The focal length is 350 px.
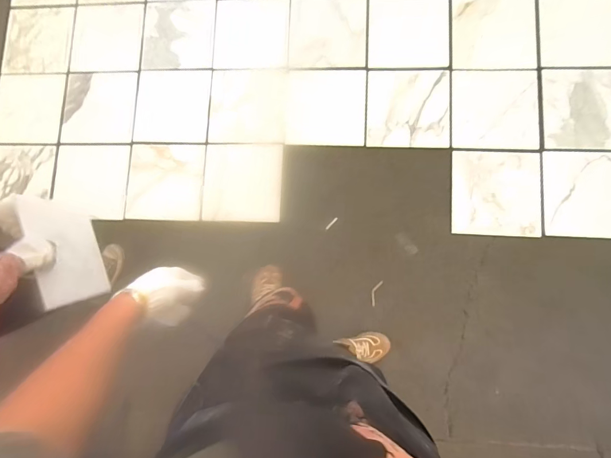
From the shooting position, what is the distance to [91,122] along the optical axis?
1408 mm

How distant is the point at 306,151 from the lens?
1.31 metres

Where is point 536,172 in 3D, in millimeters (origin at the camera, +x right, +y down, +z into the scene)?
(811, -198, 1202)

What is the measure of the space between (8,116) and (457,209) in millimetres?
1763

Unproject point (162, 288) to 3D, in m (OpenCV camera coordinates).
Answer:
(-0.204, 0.084, 0.509)

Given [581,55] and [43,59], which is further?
[43,59]

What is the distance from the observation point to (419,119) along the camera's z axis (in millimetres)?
1255

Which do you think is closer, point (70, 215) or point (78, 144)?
point (70, 215)

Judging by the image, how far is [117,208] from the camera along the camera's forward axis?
135.3cm

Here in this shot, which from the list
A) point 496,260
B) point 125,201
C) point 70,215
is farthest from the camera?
point 125,201

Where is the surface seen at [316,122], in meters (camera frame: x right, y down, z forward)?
(0.044, -0.415, 1.358)

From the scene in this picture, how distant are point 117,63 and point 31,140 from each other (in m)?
0.45

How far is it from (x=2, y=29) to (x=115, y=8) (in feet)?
1.52

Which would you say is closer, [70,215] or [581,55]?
[70,215]

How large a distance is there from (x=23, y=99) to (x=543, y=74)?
1.96 m

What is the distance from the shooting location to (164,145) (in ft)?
4.52

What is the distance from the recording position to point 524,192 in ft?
3.97

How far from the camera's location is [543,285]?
5.048 feet

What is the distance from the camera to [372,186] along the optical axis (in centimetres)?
128.6

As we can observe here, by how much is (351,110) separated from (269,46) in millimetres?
419

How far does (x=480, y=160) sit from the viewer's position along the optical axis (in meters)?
1.21

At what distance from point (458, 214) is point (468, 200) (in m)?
0.06

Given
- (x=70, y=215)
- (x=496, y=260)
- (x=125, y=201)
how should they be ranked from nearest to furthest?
(x=70, y=215), (x=496, y=260), (x=125, y=201)
